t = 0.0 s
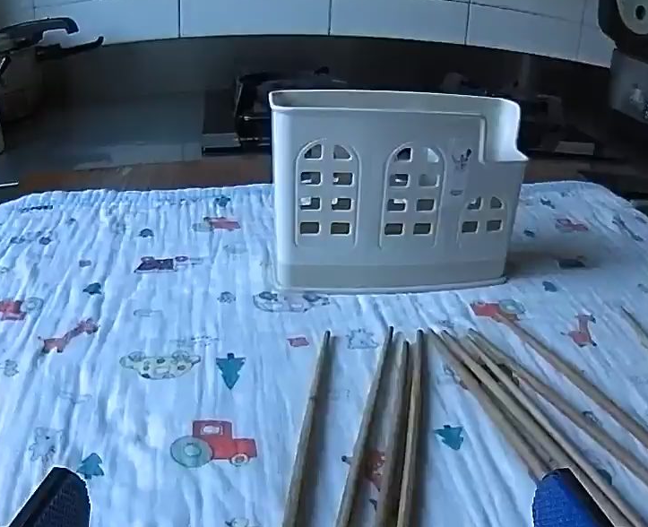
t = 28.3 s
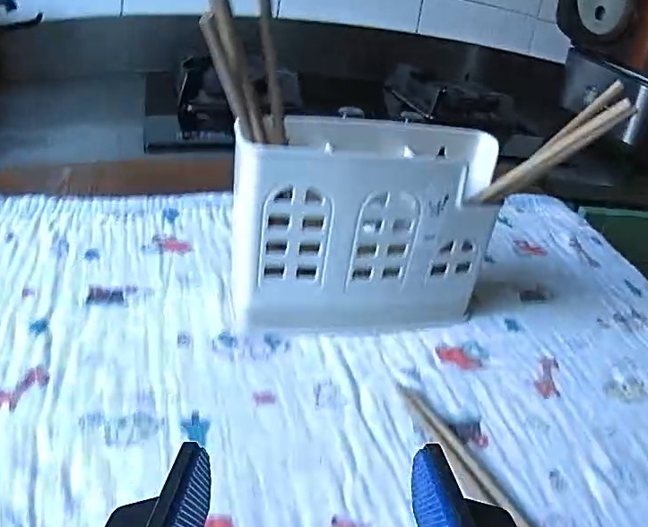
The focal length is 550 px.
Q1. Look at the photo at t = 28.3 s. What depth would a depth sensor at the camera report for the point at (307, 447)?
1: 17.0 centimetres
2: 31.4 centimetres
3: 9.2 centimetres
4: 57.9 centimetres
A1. 2

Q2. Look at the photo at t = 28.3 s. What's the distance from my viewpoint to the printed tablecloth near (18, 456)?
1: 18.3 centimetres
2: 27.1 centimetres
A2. 2

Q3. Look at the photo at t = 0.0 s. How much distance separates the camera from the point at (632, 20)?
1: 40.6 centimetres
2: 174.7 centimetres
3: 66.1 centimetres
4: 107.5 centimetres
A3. 4

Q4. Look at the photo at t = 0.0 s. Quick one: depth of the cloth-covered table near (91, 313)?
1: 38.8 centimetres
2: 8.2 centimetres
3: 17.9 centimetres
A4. 1

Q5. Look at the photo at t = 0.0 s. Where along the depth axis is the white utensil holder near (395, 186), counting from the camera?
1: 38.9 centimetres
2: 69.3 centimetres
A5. 1

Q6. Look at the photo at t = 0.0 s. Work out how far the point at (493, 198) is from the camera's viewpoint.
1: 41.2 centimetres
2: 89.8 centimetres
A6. 1

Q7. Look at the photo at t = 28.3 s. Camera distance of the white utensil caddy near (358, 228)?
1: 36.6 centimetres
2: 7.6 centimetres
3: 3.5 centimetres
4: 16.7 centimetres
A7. 1

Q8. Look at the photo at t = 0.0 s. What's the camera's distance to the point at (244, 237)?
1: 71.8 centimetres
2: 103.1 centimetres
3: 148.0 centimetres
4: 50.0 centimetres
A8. 4

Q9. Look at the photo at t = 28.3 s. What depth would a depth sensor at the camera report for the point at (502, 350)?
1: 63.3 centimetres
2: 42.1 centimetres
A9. 2

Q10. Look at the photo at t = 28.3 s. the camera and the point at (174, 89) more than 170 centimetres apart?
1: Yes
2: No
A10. 2

